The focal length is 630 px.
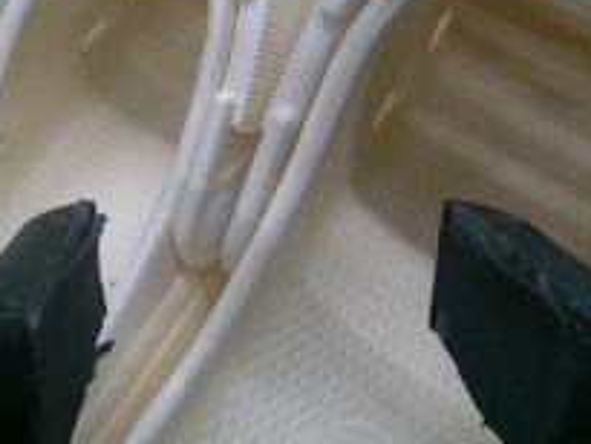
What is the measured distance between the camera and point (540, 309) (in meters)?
0.080

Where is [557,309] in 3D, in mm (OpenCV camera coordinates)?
(30, 10, 77)

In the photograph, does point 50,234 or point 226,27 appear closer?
point 50,234

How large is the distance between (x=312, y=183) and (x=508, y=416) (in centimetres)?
6.2

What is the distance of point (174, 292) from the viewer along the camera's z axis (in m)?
0.147

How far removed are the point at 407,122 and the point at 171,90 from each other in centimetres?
8.0

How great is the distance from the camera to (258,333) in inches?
5.72

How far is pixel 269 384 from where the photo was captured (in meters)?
0.146

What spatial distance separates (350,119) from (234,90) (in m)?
0.025

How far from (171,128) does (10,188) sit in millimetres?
57

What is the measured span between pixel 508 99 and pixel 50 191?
0.468ft

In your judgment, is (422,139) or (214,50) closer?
(214,50)

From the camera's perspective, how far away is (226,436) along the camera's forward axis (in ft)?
0.456

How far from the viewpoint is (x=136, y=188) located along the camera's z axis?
0.201 metres

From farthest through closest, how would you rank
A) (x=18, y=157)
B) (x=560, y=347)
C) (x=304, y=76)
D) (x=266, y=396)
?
(x=18, y=157)
(x=266, y=396)
(x=304, y=76)
(x=560, y=347)

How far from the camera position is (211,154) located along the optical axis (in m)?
0.134

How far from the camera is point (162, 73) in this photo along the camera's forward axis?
0.211m

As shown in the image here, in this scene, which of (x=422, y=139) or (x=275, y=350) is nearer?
(x=275, y=350)

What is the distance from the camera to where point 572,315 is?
0.076 meters

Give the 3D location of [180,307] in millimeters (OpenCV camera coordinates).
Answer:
(-28, 21, 150)

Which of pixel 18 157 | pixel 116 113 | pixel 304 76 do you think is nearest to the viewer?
pixel 304 76

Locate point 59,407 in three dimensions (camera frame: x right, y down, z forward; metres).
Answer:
(-0.030, 0.024, 0.077)

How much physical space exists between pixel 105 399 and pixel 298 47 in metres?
0.089
